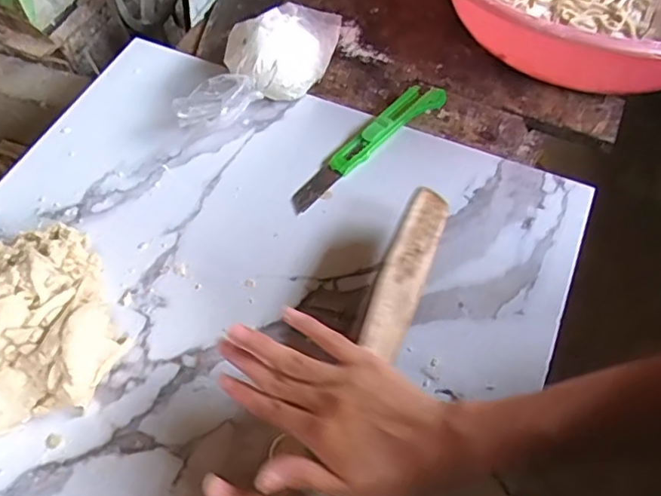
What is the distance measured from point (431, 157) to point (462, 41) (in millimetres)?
173

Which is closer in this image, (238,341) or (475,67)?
(238,341)

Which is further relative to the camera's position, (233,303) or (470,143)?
(470,143)

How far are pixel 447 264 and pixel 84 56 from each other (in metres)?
0.744

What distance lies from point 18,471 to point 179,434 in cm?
11.0

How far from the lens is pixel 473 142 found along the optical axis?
22.06 inches

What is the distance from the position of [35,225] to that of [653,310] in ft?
5.071

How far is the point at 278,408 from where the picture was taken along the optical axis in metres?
0.379

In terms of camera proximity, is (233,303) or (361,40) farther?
(361,40)

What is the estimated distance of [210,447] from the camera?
1.376ft

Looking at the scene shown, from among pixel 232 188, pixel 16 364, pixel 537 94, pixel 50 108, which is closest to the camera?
pixel 16 364

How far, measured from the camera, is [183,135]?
0.547 meters

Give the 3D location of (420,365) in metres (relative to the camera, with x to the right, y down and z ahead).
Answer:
(0.068, 0.087, 0.445)

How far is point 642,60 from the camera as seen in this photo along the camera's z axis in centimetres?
47.2

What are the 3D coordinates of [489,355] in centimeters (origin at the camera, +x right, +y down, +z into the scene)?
(12.0, 8.0, 44.4)

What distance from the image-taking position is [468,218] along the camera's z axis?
19.97 inches

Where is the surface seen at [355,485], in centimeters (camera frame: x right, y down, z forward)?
(1.5, 13.7, 34.9)

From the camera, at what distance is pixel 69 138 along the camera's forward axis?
1.838ft

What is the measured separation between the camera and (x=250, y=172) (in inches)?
21.11

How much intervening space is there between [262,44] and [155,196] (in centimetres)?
16.8

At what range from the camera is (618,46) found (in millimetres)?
458

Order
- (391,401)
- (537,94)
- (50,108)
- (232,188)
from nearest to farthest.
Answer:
(391,401)
(232,188)
(537,94)
(50,108)

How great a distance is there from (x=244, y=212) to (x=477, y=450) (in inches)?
10.73
